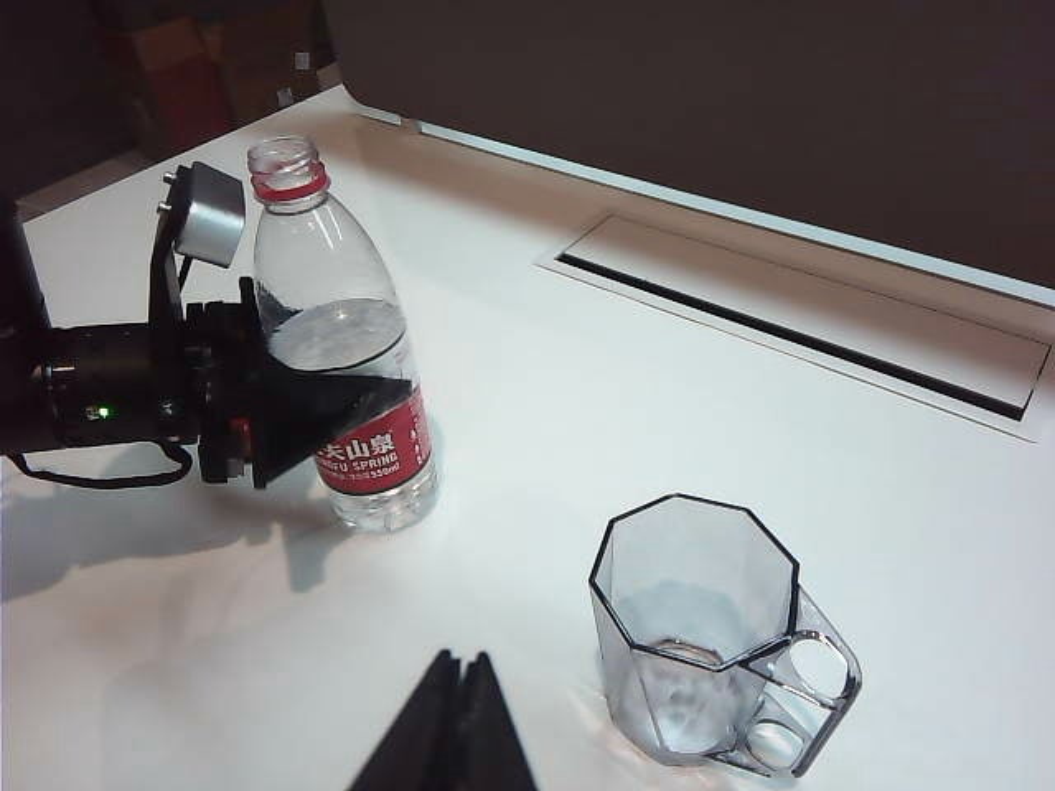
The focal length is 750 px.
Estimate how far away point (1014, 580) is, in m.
0.40
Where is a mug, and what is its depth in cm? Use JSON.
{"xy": [712, 635], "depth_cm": 35.7}
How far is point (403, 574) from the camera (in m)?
0.43
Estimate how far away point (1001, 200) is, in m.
0.55
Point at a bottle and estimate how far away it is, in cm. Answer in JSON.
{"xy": [332, 317], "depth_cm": 34.8}
